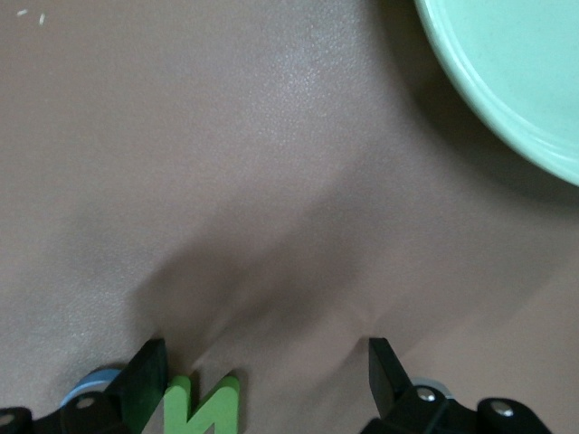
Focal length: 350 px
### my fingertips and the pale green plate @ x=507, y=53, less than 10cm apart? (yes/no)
no

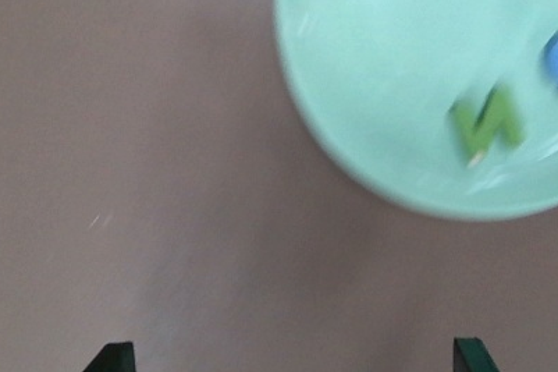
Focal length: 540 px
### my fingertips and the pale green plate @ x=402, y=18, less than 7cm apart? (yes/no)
no

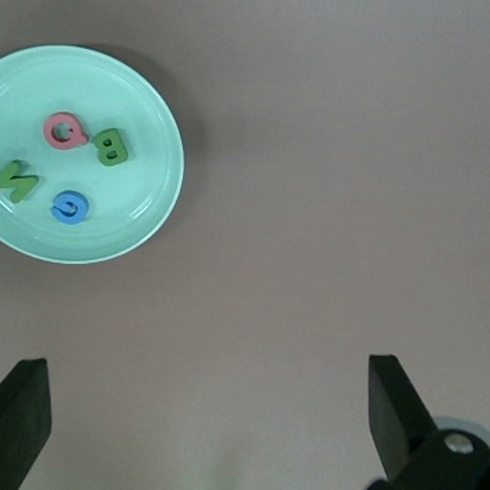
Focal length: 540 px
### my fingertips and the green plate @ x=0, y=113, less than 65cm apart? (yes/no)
yes

